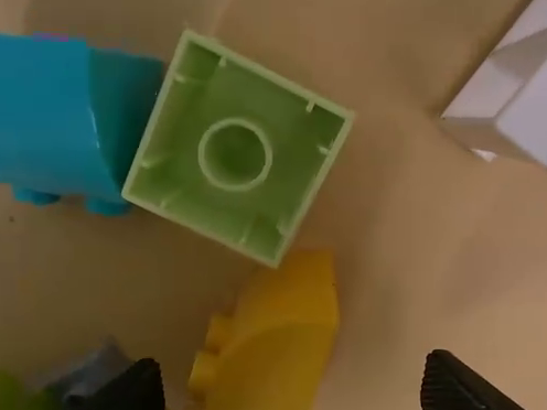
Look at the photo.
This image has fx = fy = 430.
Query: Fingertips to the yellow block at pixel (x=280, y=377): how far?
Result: About 0.6 in.
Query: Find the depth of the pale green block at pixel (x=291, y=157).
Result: About 3.3 in.
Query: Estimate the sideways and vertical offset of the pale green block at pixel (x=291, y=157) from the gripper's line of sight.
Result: Left 0.0 in, up 1.9 in.
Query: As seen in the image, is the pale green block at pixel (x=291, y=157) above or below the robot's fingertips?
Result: Above.
